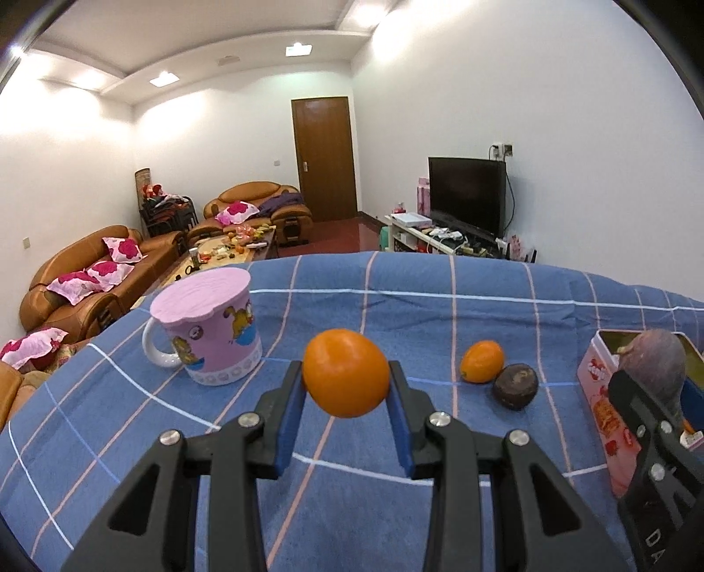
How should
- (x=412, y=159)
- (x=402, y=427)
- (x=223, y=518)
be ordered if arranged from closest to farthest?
(x=223, y=518) → (x=402, y=427) → (x=412, y=159)

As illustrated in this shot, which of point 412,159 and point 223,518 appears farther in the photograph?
point 412,159

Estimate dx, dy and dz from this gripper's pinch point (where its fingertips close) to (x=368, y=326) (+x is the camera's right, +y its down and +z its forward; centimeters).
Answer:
(2.5, -1.0, 13.7)

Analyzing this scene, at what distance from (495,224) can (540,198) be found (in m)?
0.323

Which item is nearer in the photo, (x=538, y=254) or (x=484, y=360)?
(x=484, y=360)

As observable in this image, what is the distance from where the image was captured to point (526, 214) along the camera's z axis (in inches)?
46.92

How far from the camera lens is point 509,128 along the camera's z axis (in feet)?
3.613

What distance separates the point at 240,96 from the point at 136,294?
3309 millimetres

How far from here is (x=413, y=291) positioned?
0.266m

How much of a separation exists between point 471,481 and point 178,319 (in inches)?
8.12

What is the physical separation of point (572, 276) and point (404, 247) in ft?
6.430

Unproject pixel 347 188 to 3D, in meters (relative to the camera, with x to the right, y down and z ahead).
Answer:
(0.058, -1.802, 4.082)

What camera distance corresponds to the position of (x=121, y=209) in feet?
8.950

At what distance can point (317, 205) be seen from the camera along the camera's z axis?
13.354 feet

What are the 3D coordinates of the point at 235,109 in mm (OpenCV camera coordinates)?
(-1643, -2901, 3074)

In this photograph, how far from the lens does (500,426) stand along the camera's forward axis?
16.0cm

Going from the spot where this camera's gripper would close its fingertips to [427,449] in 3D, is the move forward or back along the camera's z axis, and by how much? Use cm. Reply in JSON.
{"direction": "back", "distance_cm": 6.4}

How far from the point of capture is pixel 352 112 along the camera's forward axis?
3.519 m

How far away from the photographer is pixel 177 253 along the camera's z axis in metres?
2.682

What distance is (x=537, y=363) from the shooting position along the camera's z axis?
20.3 centimetres

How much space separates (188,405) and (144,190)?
424.5 cm

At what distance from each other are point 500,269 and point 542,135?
4.405ft

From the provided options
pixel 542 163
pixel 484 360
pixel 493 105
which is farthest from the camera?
pixel 493 105

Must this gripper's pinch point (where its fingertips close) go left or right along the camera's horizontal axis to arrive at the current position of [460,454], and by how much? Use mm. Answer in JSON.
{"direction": "right", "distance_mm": 31}

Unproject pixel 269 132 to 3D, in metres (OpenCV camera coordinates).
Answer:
(-1.121, -2.541, 3.387)

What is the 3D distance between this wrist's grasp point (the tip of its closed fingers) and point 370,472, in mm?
77
